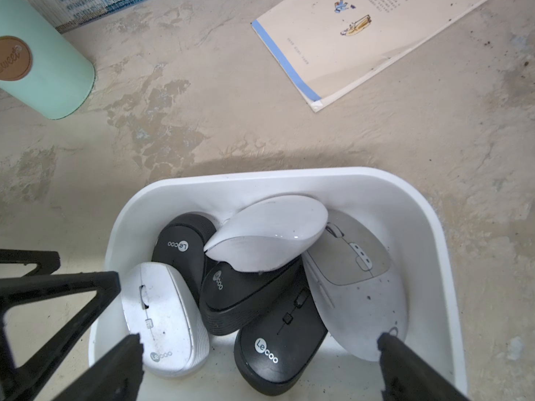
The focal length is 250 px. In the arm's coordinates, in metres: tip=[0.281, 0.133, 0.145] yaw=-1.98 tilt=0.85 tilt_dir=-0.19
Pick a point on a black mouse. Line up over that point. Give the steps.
Black mouse: at (277, 343)
Spot straight below the gripper: (293, 332)
Gap right in the picture ≈ -0.012 m
Gap up in the picture ≈ -0.007 m
Picture right, in the arm's axes = (cos(yaw), sin(yaw)) = (cos(-1.98), sin(-1.98)) = (-0.398, -0.917)
Picture up, in the arm's axes = (-sin(yaw), cos(yaw)) = (0.917, -0.398)
Move = gap right · picture right + gap up · picture up = -0.012 · (-0.398, -0.917) + (-0.007) · (0.917, -0.398) = (-0.002, 0.014) m
Target = tip + move = (0.281, 0.133) + (-0.002, 0.014) = (0.279, 0.147) m
Length of the move = √((-0.002)² + 0.014²) = 0.014 m
Lined up before moving (within 0.02 m)? 0.014 < 0.02, so yes
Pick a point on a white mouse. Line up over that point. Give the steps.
White mouse: at (355, 282)
Spot straight below the gripper: (293, 332)
Gap right in the picture ≈ 0.046 m
Gap up in the picture ≈ 0.032 m
Picture right, in the arm's axes = (cos(yaw), sin(yaw)) = (cos(-1.98), sin(-1.98)) = (-0.398, -0.917)
Picture up, in the arm's axes = (-sin(yaw), cos(yaw)) = (0.917, -0.398)
Move = gap right · picture right + gap up · picture up = 0.046 · (-0.398, -0.917) + 0.032 · (0.917, -0.398) = (0.011, -0.055) m
Target = tip + move = (0.281, 0.133) + (0.011, -0.055) = (0.292, 0.078) m
Length of the move = √(0.011² + (-0.055)²) = 0.056 m
Lined up before moving (within 0.02 m)? 0.056 ≥ 0.02, so no
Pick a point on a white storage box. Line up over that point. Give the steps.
White storage box: at (335, 394)
Spot straight below the gripper: (293, 332)
Gap right in the picture ≈ 0.028 m
Gap up in the picture ≈ -0.044 m
Picture right, in the arm's axes = (cos(yaw), sin(yaw)) = (cos(-1.98), sin(-1.98)) = (-0.398, -0.917)
Picture up, in the arm's axes = (-sin(yaw), cos(yaw)) = (0.917, -0.398)
Move = gap right · picture right + gap up · picture up = 0.028 · (-0.398, -0.917) + (-0.044) · (0.917, -0.398) = (-0.051, -0.008) m
Target = tip + move = (0.281, 0.133) + (-0.051, -0.008) = (0.230, 0.125) m
Length of the move = √((-0.051)² + (-0.008)²) = 0.052 m
Lined up before moving (within 0.02 m)? 0.052 ≥ 0.02, so no
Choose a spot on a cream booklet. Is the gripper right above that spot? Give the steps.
Cream booklet: at (333, 39)
Spot straight below the gripper: (293, 332)
Gap right in the picture ≈ 0.058 m
Gap up in the picture ≈ 0.292 m
Picture right, in the arm's axes = (cos(yaw), sin(yaw)) = (cos(-1.98), sin(-1.98)) = (-0.398, -0.917)
Picture up, in the arm's axes = (-sin(yaw), cos(yaw)) = (0.917, -0.398)
Move = gap right · picture right + gap up · picture up = 0.058 · (-0.398, -0.917) + 0.292 · (0.917, -0.398) = (0.245, -0.169) m
Target = tip + move = (0.281, 0.133) + (0.245, -0.169) = (0.526, -0.036) m
Length of the move = √(0.245² + (-0.169)²) = 0.298 m
Lined up (within 0.02 m)? 0.298 ≥ 0.02, so no
